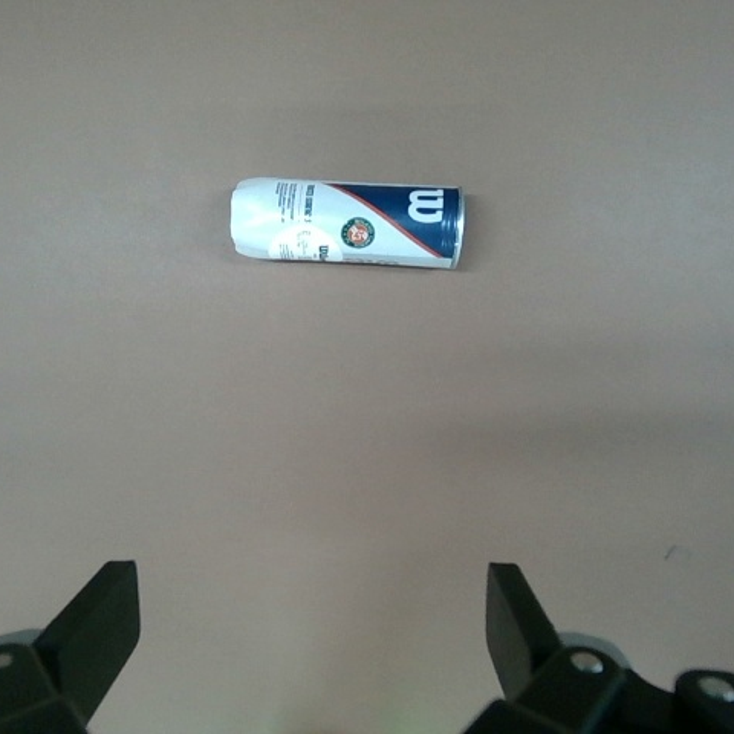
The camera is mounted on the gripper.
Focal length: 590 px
What is the true length of the can, not its size in pixels?
Options: 8.1 in | 17.6 in
8.1 in
Can I get the width of the can?
Options: 1.6 in | 2.8 in | 0.9 in | 4.9 in
2.8 in
